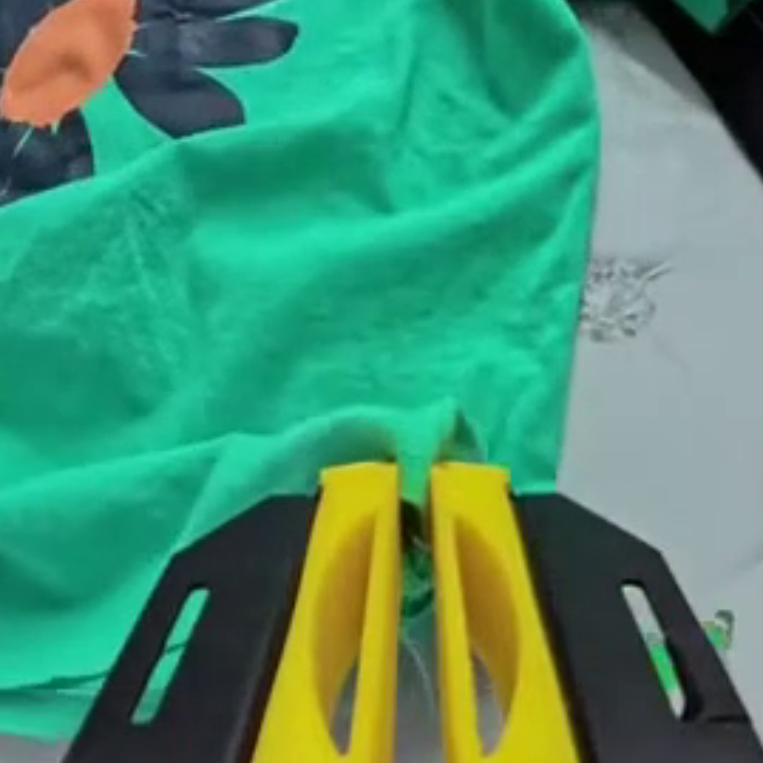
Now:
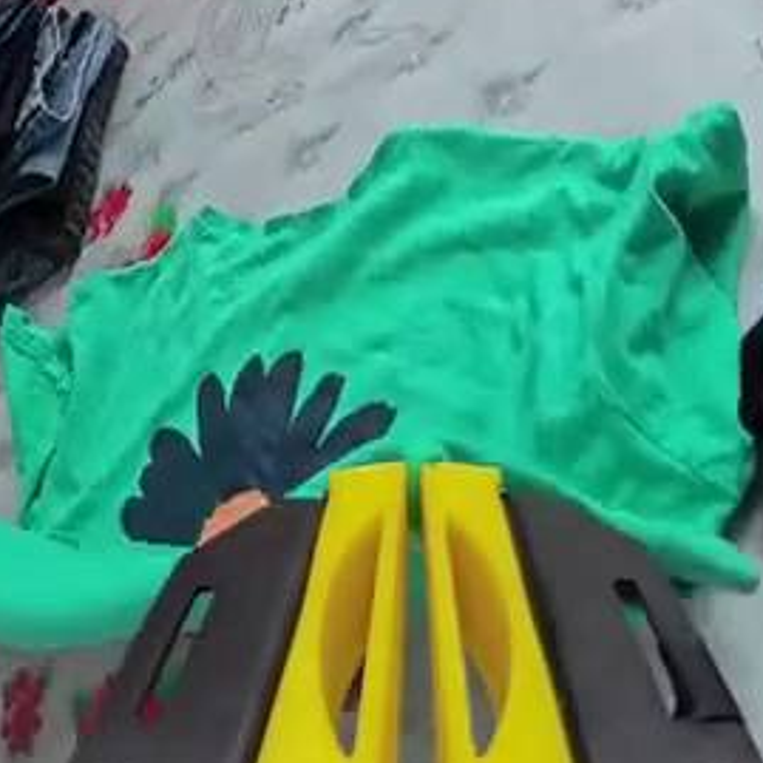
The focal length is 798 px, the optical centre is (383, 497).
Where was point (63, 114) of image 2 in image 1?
out of view
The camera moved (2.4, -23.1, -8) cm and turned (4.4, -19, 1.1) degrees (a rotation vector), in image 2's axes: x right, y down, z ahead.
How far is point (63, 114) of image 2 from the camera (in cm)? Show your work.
Match in image 1: out of view, so can't triangulate
Estimated depth ≈ 89.2 cm
